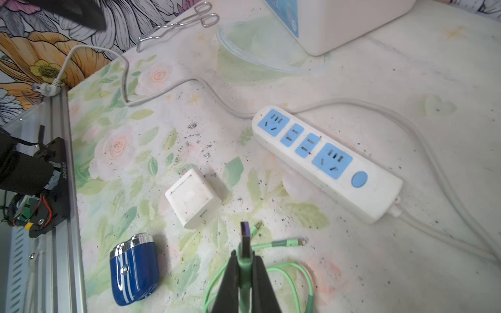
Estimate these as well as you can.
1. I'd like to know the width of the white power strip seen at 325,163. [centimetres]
5.5 cm
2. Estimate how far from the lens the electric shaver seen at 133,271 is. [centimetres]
21.1 cm
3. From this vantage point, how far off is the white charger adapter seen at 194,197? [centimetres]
23.4 cm
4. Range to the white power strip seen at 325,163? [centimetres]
21.0 cm
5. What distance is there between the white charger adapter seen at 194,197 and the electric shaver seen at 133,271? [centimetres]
10.4 cm
